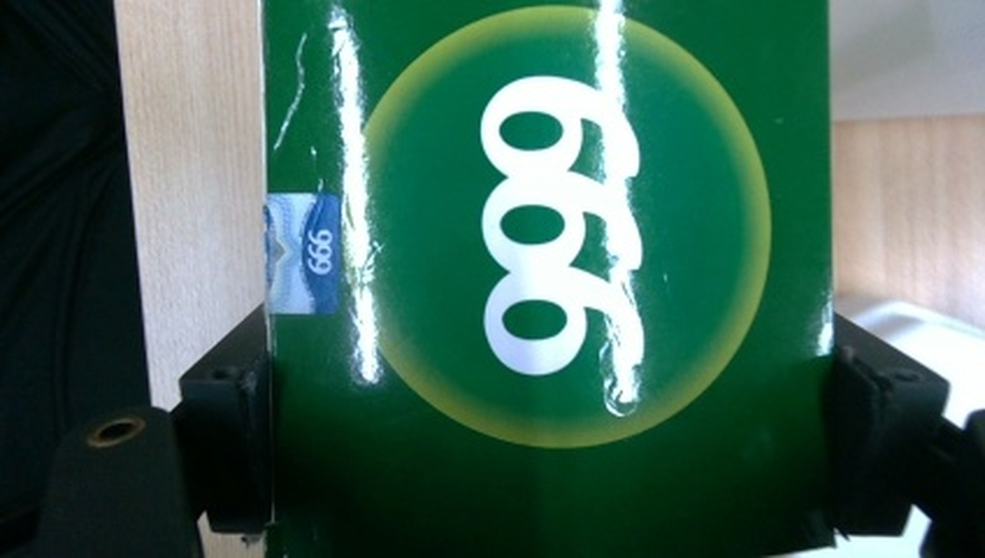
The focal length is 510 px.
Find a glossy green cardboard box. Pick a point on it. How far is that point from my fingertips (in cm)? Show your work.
Where the fingertips would meet: pixel (531, 308), depth ≈ 11.2 cm
Glossy green cardboard box: pixel (549, 205), depth ≈ 5.7 cm
Forward = object depth - fingertip depth = 5.7 - 11.2 = -5.5 cm
Right of the fingertips ≈ -0.2 cm
Down from the fingertips ≈ -1.5 cm
Total distance = √(forward² + right² + down²) = √((-5.5)² + (-0.2)² + (-1.5)²) = 5.7 cm
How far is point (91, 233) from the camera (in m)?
0.254
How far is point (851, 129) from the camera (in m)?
0.178
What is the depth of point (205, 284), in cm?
16.2
